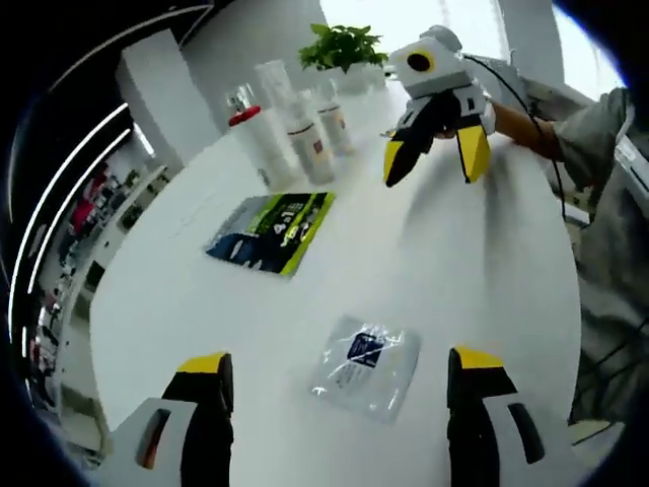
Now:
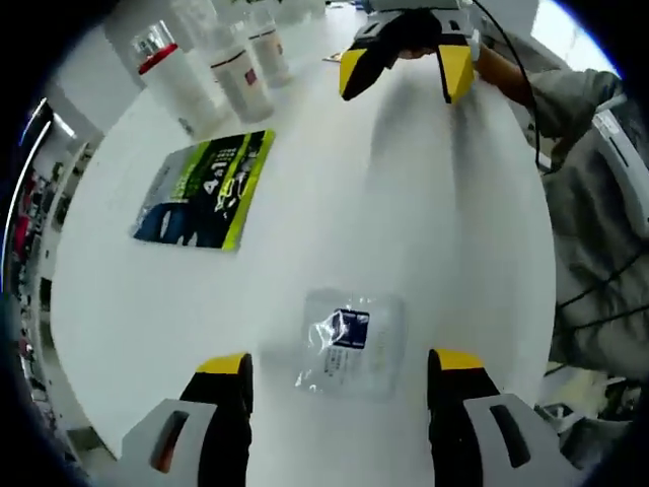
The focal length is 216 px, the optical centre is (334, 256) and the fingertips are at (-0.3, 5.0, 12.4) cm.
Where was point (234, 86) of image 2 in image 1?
[305, 153]
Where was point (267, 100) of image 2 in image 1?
[331, 169]
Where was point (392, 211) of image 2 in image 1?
[421, 263]
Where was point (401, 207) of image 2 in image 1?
[429, 261]
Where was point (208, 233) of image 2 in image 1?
[271, 262]
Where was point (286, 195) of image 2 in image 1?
[337, 244]
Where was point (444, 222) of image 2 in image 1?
[468, 274]
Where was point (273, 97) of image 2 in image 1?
[336, 166]
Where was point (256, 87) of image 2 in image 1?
[322, 156]
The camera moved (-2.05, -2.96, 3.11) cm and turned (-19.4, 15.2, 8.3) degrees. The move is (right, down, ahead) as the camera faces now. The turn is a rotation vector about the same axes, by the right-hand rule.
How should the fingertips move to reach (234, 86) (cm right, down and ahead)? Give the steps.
Match in image 1: (305, 153)
Lens distortion: too large to triangulate
Depth ≈ 13.1 cm
Right of the camera ≈ -8.9 cm
Down from the camera ≈ -15.1 cm
Offset = (right, down, depth) - fingertips = (-8.9, -15.1, 13.1) - (-0.3, 5.0, 12.4) = (-8.6, -20.1, 0.7) cm
Is that point where the fingertips would close? no
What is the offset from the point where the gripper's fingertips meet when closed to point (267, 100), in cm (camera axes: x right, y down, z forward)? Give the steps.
Match in image 1: (331, 169)
Lens distortion: too large to triangulate
Depth ≈ 17.2 cm
Right of the camera ≈ -7.0 cm
Down from the camera ≈ -16.1 cm
Offset = (right, down, depth) - fingertips = (-7.0, -16.1, 17.2) - (-0.3, 5.0, 12.4) = (-6.7, -21.1, 4.8) cm
Is that point where the fingertips would close? no
